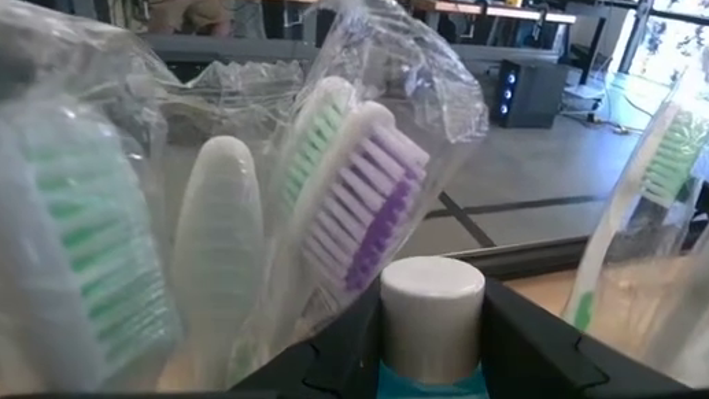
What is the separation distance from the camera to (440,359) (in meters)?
0.088

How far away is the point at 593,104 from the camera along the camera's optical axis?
132.92 inches

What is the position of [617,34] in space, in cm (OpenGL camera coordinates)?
(255.5, 160.0, -412.7)

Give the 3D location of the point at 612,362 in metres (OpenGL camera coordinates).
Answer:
(0.038, -0.024, -0.062)

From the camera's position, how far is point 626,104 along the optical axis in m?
3.385

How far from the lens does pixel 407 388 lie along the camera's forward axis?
9.1 centimetres

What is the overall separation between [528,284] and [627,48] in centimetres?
489.2

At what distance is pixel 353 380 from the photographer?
0.063 m

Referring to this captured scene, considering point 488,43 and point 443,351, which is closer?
point 443,351

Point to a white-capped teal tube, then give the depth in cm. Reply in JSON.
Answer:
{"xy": [431, 331], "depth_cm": 8.7}

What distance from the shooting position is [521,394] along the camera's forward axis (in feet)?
0.240

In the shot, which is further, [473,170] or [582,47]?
[582,47]

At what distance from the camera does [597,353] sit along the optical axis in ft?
0.212

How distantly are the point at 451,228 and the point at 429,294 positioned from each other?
187.0 cm

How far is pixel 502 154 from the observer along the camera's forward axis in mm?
2588

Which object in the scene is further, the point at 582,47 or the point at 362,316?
the point at 582,47

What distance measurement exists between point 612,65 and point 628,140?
1.715 m
